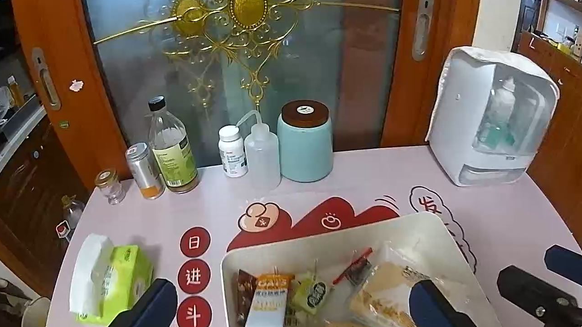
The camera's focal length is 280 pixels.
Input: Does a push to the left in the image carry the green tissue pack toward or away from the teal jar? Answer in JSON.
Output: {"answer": "away from"}
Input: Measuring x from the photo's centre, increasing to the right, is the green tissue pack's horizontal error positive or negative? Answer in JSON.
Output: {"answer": "negative"}
